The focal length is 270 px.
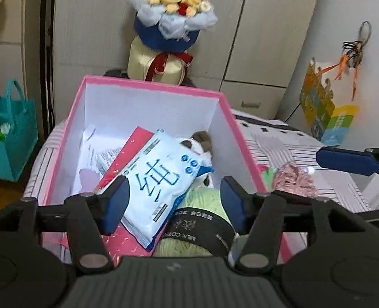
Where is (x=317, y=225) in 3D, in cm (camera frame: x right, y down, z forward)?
(4.1, 2.4, 7.9)

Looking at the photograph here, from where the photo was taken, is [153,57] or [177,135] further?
[153,57]

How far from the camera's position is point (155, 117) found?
406 mm

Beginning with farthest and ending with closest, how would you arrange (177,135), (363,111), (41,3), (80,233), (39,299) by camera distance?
(41,3) > (363,111) > (177,135) > (80,233) > (39,299)

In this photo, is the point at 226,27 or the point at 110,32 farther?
the point at 226,27

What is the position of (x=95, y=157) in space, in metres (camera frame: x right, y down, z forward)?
(-0.137, 0.008, 0.384)

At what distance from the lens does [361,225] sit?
0.244 feet

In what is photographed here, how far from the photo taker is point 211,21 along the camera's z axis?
0.723 metres

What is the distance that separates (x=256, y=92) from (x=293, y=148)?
0.714 meters

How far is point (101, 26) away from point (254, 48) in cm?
61.9

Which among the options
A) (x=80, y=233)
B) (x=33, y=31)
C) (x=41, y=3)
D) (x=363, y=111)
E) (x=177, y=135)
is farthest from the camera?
(x=33, y=31)

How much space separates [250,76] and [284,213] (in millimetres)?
1136

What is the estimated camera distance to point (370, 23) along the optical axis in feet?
2.355

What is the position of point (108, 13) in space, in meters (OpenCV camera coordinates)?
(-0.285, -0.492, 0.842)

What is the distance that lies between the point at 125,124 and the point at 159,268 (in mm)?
365

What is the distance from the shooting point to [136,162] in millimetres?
296

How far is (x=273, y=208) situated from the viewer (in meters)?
0.095

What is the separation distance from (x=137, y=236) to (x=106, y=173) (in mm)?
83

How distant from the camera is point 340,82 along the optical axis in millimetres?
790

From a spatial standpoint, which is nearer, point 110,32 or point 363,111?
point 363,111

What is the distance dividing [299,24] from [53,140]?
1.074m

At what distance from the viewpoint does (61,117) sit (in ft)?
3.554

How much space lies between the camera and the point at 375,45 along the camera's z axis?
0.705 metres
